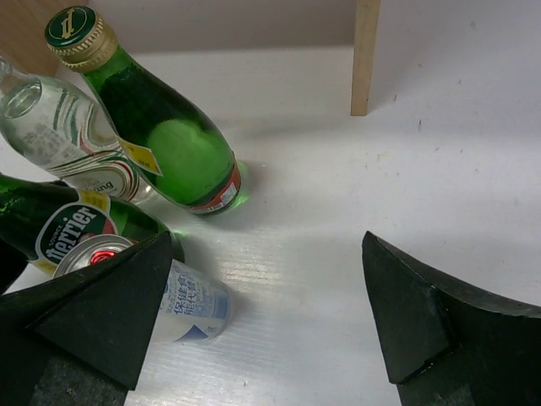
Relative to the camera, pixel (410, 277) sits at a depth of 0.095 metres.
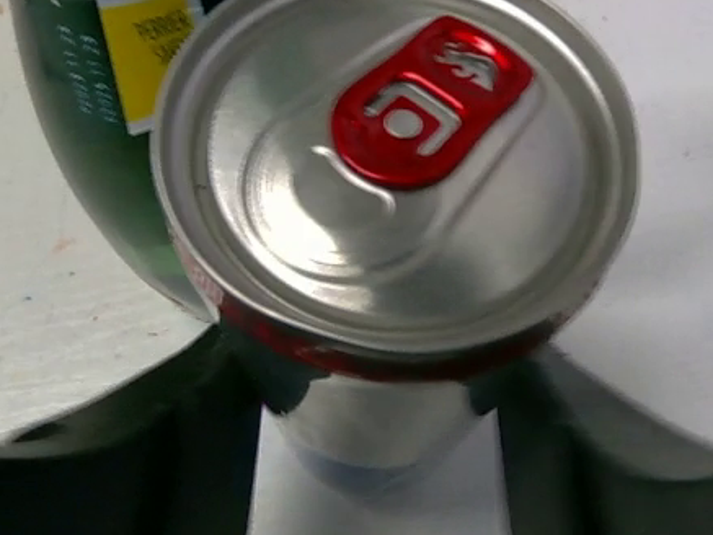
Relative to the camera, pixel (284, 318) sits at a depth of 0.068 metres.
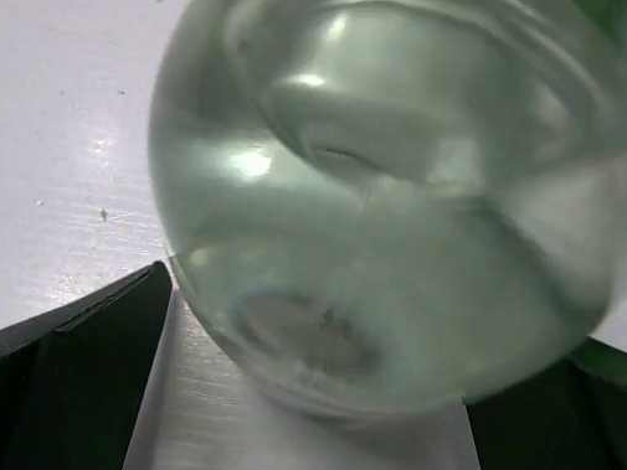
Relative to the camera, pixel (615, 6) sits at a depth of 0.234 metres.
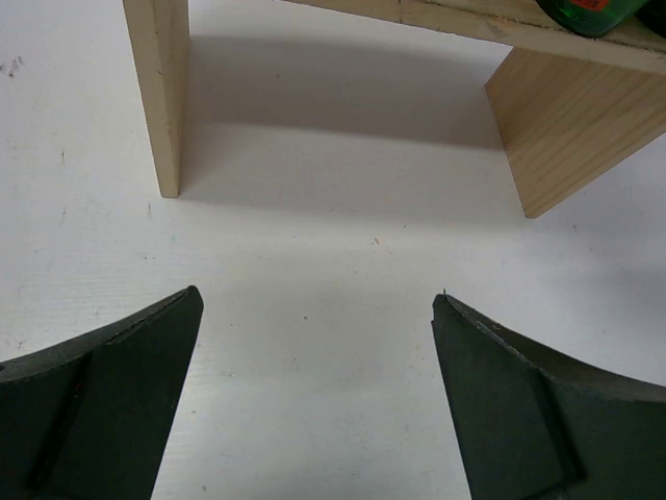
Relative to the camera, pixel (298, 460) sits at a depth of 0.299 metres.
